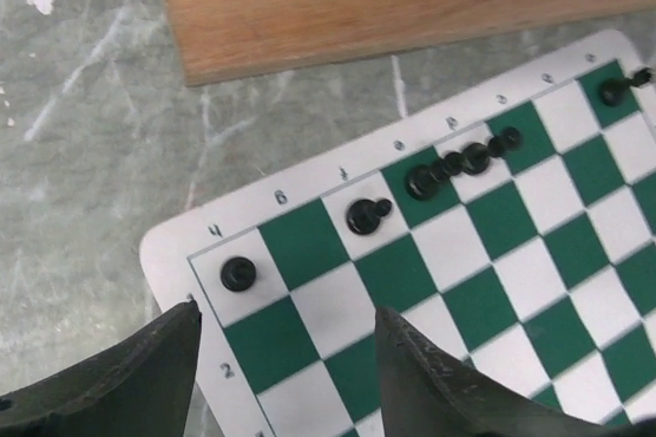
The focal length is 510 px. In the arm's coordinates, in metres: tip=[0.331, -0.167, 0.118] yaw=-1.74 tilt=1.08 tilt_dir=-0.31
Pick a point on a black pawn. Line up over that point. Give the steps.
Black pawn: at (237, 274)
Where the gripper would land: (241, 329)
Offset right in the picture ≈ -0.003 m
Offset up in the picture ≈ 0.026 m
Picture right, in the arm's axes = (cos(yaw), sin(yaw)) = (cos(-1.74), sin(-1.74)) = (-0.168, -0.986)
Picture up, in the arm's axes = (-sin(yaw), cos(yaw)) = (0.986, -0.168)
Move = offset right × picture right + offset up × picture up = -0.003 × (-0.168, -0.986) + 0.026 × (0.986, -0.168) = (0.026, -0.001) m
New position = tip + move = (0.331, -0.167) + (0.026, -0.001) = (0.357, -0.168) m
Length of the move = √(0.026² + (-0.001)²) = 0.026 m
Lined up already (within 0.02 m)? 0.026 ≥ 0.02, so no
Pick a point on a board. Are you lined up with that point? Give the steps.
Board: at (564, 271)
Where the gripper would land: (241, 329)
Offset right in the picture ≈ 0.185 m
Offset up in the picture ≈ 0.037 m
Picture right, in the arm's axes = (cos(yaw), sin(yaw)) = (cos(-1.74), sin(-1.74)) = (-0.168, -0.986)
Picture up, in the arm's axes = (-sin(yaw), cos(yaw)) = (0.986, -0.168)
Move = offset right × picture right + offset up × picture up = 0.185 × (-0.168, -0.986) + 0.037 × (0.986, -0.168) = (0.005, -0.189) m
New position = tip + move = (0.331, -0.167) + (0.005, -0.189) = (0.336, -0.356) m
Length of the move = √(0.005² + (-0.189)²) = 0.189 m
Lined up (within 0.02 m)? 0.189 ≥ 0.02, so no
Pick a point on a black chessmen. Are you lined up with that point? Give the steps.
Black chessmen: at (616, 87)
Where the gripper would land: (241, 329)
Offset right in the picture ≈ 0.222 m
Offset up in the picture ≈ 0.150 m
Picture right, in the arm's axes = (cos(yaw), sin(yaw)) = (cos(-1.74), sin(-1.74)) = (-0.168, -0.986)
Picture up, in the arm's axes = (-sin(yaw), cos(yaw)) = (0.986, -0.168)
Move = offset right × picture right + offset up × picture up = 0.222 × (-0.168, -0.986) + 0.150 × (0.986, -0.168) = (0.111, -0.244) m
New position = tip + move = (0.331, -0.167) + (0.111, -0.244) = (0.442, -0.411) m
Length of the move = √(0.111² + (-0.244)²) = 0.268 m
Lined up (within 0.02 m)? 0.268 ≥ 0.02, so no
